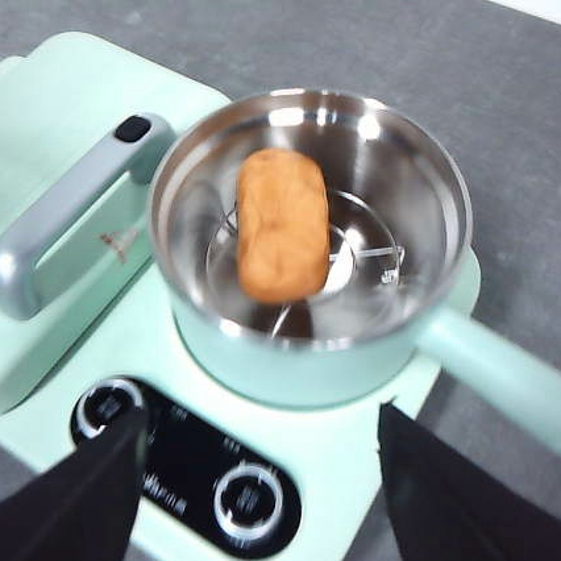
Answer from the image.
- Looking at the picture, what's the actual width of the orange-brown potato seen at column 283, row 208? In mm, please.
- 44 millimetres
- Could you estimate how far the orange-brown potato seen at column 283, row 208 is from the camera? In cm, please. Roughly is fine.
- 29 centimetres
